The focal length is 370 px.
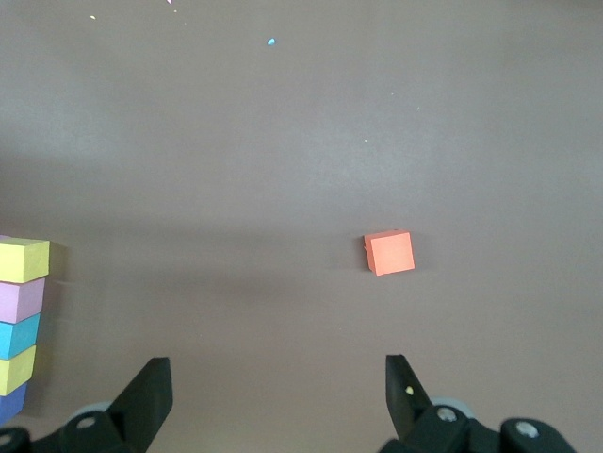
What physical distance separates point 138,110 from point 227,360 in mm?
453

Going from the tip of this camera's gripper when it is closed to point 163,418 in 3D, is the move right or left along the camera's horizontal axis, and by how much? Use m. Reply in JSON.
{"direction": "left", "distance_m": 0.044}

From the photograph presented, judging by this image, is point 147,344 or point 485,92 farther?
point 147,344

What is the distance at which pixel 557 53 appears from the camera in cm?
59.2

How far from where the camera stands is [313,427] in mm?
662

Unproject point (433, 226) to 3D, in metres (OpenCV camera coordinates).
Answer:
(0.222, -0.003, 0.623)

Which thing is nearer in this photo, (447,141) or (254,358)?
(447,141)

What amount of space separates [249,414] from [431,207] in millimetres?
491

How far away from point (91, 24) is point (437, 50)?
56.3 centimetres

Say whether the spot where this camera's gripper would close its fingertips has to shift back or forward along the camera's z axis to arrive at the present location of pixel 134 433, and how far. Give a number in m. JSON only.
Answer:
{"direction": "back", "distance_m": 0.045}

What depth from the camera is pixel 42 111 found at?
59.8 cm

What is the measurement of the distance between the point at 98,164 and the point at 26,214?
0.502 feet

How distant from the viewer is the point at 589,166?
61.2cm

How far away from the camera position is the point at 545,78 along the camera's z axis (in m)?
0.60

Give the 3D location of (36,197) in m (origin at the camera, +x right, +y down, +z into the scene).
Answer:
(-0.455, -0.051, 0.613)

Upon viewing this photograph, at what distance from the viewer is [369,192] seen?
616 millimetres

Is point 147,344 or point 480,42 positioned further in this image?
point 147,344

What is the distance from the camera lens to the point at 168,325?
639 mm

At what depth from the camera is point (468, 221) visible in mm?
622

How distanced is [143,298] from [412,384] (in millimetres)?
605

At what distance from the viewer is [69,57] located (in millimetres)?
589

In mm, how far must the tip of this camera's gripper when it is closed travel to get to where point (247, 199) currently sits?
473

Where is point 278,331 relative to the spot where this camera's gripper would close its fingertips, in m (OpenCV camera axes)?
(-0.034, 0.123, 0.478)

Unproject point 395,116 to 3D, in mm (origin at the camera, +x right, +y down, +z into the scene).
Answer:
(151, -184, 603)

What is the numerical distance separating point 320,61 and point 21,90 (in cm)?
49.4
